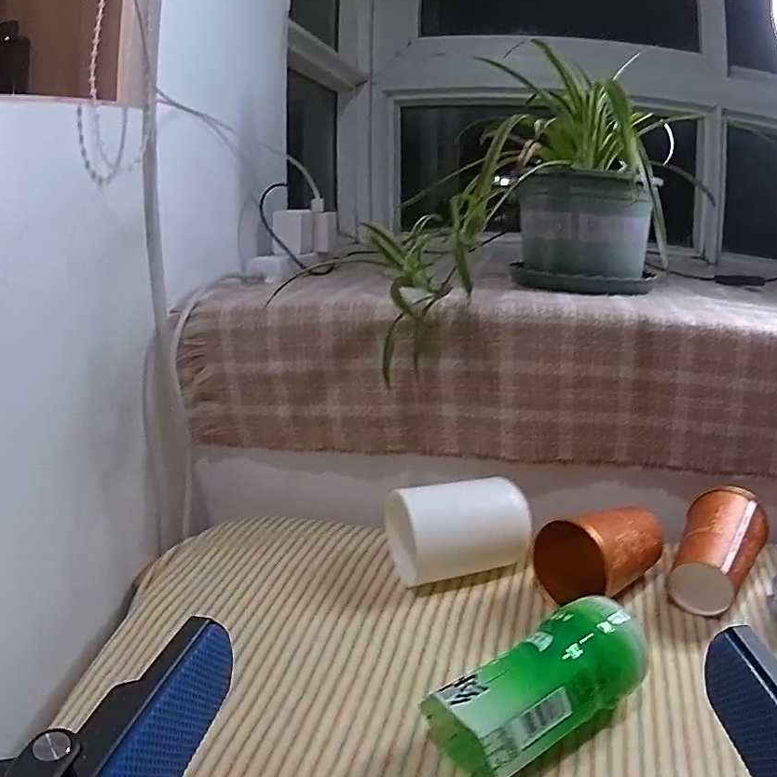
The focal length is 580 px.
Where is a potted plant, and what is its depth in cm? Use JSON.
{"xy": [587, 225], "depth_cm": 49.5}
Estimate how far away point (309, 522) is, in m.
0.528
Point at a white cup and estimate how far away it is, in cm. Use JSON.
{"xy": [458, 530], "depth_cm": 41.2}
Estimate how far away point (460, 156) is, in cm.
111.4
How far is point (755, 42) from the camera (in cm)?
87.0
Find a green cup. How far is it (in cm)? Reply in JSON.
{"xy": [540, 701], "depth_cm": 26.7}
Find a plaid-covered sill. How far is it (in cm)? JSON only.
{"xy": [610, 379], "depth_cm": 45.5}
